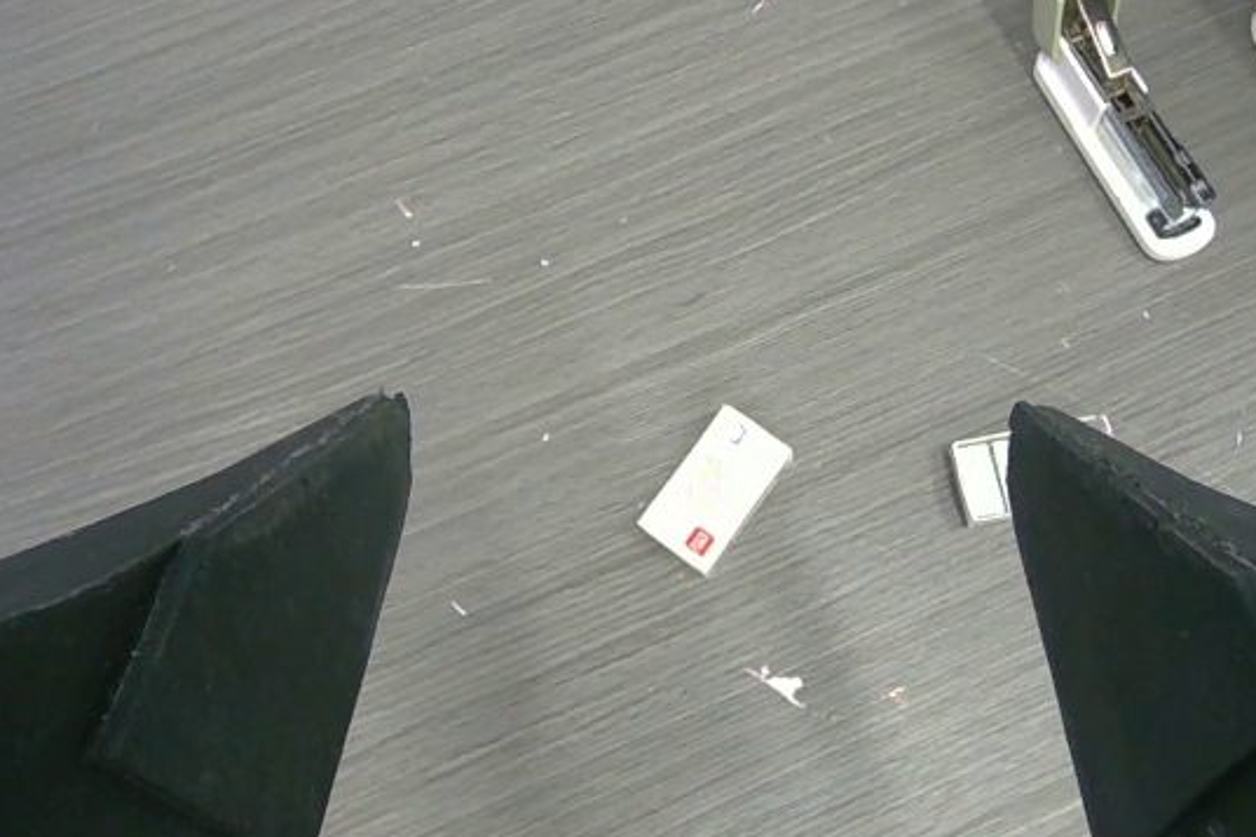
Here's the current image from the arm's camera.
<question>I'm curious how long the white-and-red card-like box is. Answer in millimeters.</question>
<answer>54</answer>
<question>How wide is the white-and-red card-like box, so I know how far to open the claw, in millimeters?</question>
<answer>31</answer>
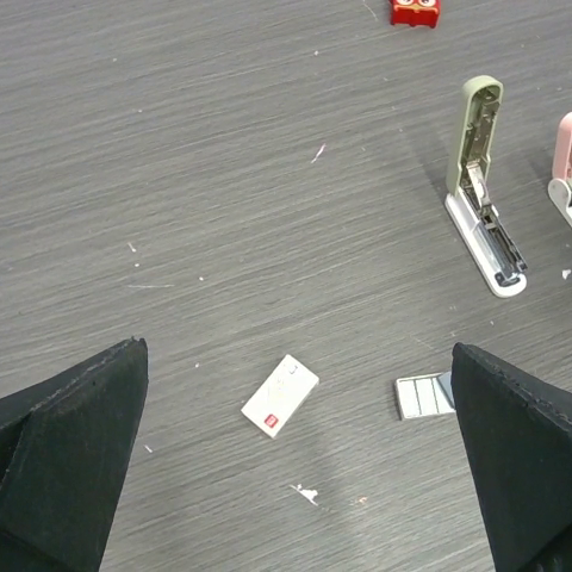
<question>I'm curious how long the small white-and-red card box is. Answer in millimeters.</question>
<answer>54</answer>
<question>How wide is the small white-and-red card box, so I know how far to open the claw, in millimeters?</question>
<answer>31</answer>
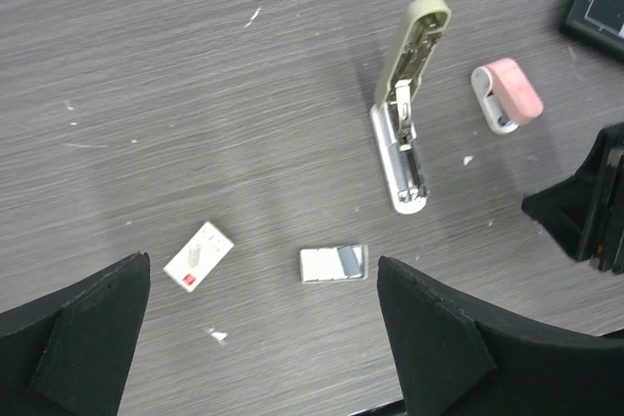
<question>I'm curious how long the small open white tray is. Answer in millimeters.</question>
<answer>61</answer>
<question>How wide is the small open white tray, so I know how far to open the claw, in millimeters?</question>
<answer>30</answer>
